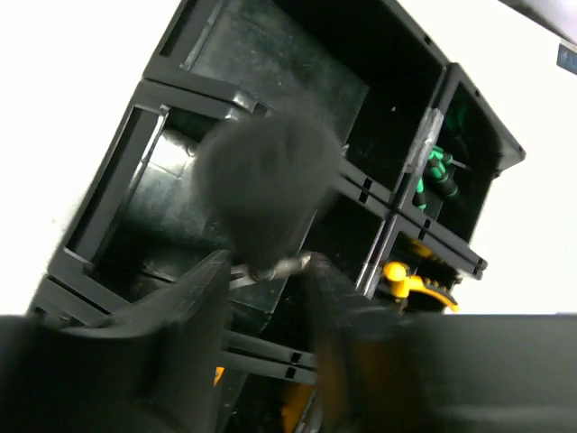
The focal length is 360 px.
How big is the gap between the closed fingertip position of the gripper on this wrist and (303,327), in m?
0.140

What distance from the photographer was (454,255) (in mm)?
286

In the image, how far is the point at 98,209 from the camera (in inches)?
7.47

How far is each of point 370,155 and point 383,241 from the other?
0.079m

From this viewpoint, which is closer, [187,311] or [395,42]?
[187,311]

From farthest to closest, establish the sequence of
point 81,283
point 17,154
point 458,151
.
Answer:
point 458,151 → point 17,154 → point 81,283

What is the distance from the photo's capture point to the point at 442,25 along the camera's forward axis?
363 millimetres

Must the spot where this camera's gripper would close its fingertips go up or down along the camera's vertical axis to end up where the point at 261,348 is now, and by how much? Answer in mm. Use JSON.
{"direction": "down", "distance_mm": 59}

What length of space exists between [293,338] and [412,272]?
0.458 feet

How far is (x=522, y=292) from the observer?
517mm

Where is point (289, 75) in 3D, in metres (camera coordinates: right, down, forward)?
(0.006, -0.115, 0.281)

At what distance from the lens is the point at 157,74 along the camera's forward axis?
193 mm

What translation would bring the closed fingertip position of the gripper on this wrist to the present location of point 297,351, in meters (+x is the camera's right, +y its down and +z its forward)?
(0.016, 0.066, 0.073)

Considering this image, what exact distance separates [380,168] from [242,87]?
12.0 cm

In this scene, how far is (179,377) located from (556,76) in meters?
0.622

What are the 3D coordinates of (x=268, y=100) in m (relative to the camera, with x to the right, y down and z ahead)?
(-0.010, -0.093, 0.275)

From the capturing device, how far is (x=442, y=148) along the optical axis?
0.359 meters

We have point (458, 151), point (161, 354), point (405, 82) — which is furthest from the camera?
point (458, 151)

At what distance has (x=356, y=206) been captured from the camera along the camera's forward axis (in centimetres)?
23.7

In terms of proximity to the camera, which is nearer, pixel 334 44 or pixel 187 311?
pixel 187 311

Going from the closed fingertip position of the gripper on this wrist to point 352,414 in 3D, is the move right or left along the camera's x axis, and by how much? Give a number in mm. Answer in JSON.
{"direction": "right", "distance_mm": 21}

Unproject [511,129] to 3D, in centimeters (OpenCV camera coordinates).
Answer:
(29.6, -11.7, 45.1)

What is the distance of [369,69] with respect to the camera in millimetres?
294

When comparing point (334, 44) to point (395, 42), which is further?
point (334, 44)

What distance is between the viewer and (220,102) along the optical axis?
184 millimetres

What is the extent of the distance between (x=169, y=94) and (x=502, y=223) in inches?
17.97

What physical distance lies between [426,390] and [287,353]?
0.183m
